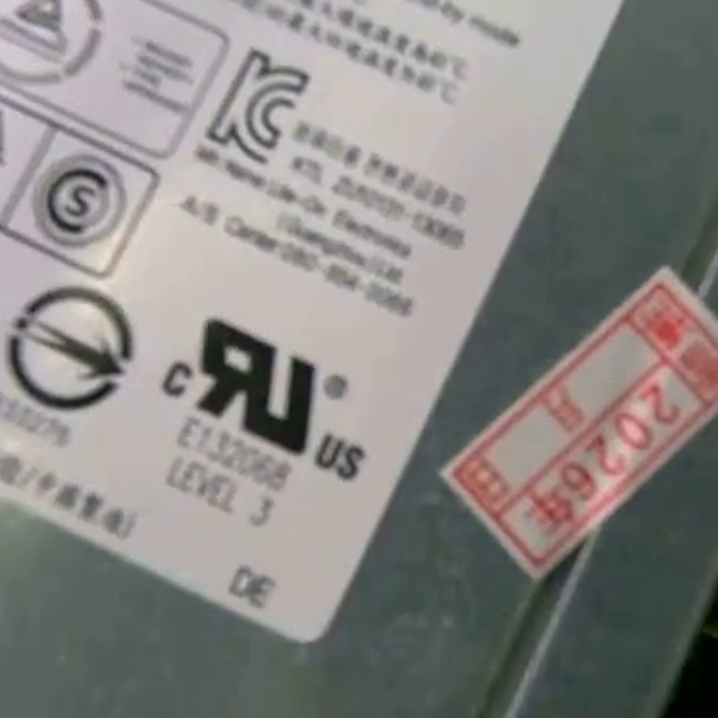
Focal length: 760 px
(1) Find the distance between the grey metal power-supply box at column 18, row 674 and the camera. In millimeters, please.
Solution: 35 millimeters from the camera.
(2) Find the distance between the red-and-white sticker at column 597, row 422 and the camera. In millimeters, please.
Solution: 37 millimeters from the camera.
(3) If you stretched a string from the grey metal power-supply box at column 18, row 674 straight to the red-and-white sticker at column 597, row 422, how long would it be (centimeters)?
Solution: Around 3 centimeters.
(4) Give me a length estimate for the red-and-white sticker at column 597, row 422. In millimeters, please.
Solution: Looks like 15 millimeters.
